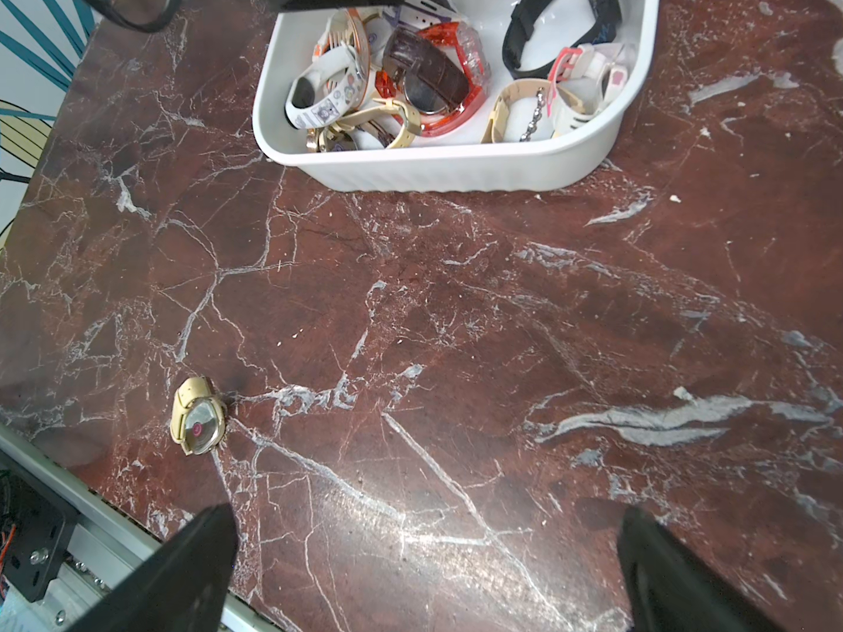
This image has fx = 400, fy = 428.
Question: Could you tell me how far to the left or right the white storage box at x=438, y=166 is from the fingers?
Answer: right 0.9 cm

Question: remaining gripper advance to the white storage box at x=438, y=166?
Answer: about 17.1 cm

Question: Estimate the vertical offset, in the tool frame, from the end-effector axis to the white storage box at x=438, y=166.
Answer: up 5.1 cm

